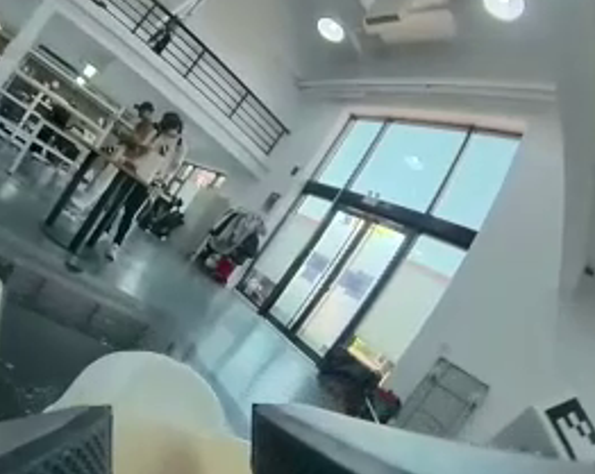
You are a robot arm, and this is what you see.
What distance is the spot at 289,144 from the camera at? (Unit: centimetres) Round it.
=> 777
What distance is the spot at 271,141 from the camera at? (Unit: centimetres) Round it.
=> 773
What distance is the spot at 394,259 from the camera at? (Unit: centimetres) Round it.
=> 558
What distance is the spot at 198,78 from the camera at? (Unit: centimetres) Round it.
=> 628
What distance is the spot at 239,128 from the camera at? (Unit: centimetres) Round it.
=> 710
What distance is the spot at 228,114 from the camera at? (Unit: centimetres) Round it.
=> 686
